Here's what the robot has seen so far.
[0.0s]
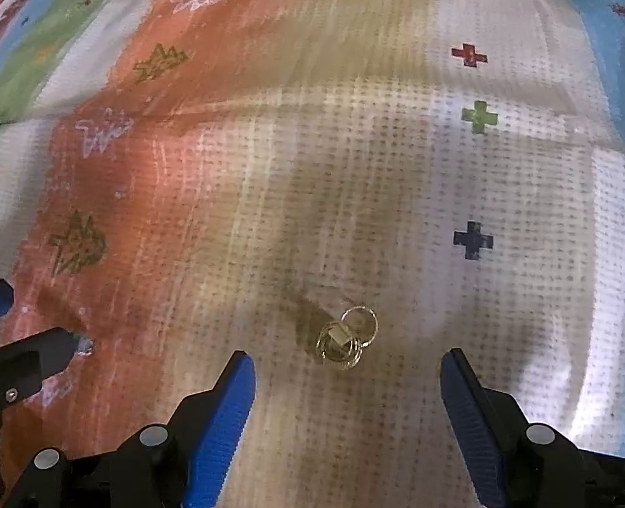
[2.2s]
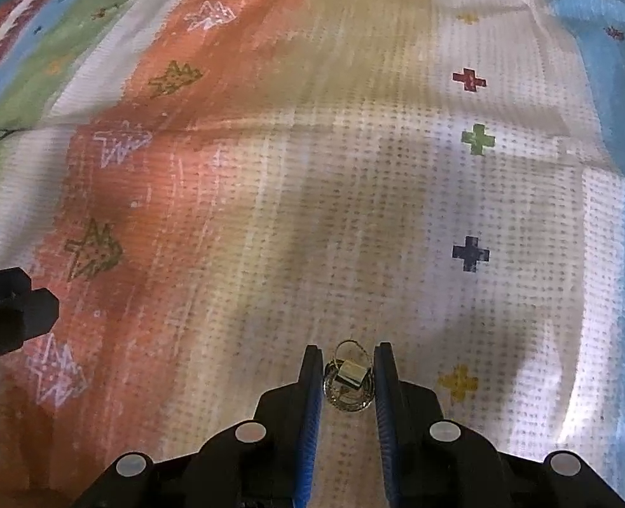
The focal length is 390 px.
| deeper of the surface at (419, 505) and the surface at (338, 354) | the surface at (338, 354) |
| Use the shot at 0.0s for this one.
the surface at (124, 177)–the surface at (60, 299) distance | 7.1 cm |
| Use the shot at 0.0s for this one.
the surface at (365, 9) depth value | 20.4 cm |
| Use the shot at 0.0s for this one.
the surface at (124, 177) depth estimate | 18.6 cm |
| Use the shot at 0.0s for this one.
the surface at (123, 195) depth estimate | 18.5 cm |
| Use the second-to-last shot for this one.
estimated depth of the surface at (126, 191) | 18.5 cm |
